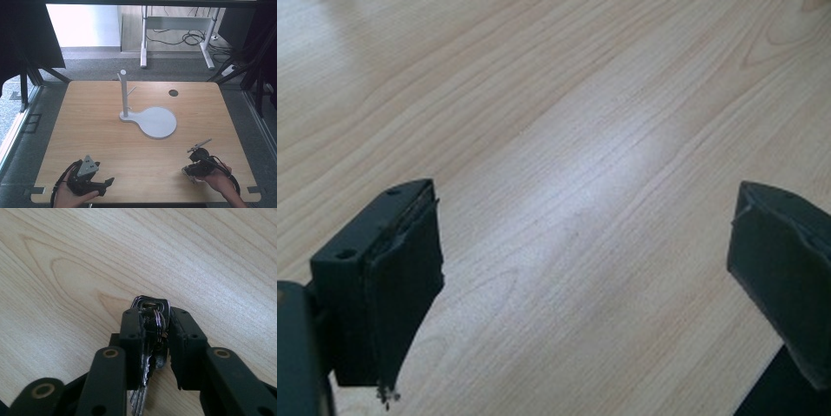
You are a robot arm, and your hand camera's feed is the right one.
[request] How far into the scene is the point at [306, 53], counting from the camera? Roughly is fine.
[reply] Depth: 24 cm.
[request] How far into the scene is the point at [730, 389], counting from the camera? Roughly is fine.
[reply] Depth: 17 cm.
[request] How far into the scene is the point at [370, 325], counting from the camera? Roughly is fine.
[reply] Depth: 8 cm.
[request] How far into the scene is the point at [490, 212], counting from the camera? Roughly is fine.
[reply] Depth: 20 cm.
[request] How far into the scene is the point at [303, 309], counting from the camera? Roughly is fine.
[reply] Depth: 7 cm.
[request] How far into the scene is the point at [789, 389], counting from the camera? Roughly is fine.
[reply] Depth: 17 cm.
